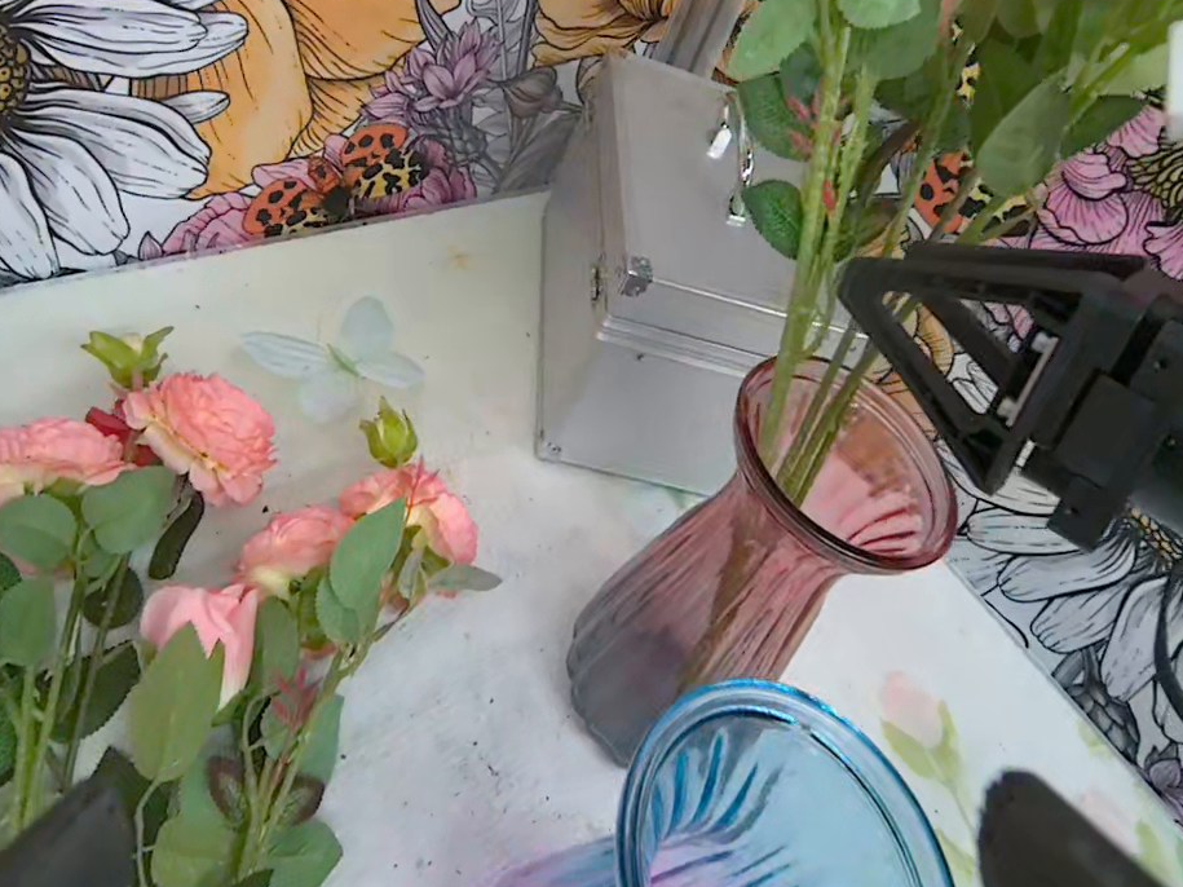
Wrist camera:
Would 'it's to the right of the pink vase at pixel (709, 608)' be a correct hint for locating the pink rose at pixel (199, 419) in this photo?
A. yes
B. no
B
Once the picture is rotated 180 degrees, which would have the smaller top-origin y pixel value, the pink rose at pixel (199, 419) or the pink vase at pixel (709, 608)?
A. the pink rose
B. the pink vase
B
To bring the pink rose at pixel (199, 419) to the middle of the view, should the viewport pan left or right?
A. left
B. right
A
